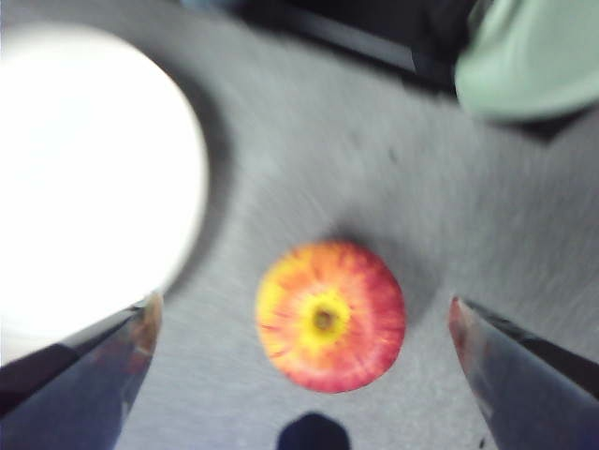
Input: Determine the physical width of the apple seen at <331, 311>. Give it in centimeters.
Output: approximately 6.7 centimeters
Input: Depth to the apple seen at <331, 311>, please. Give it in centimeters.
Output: approximately 18.9 centimeters
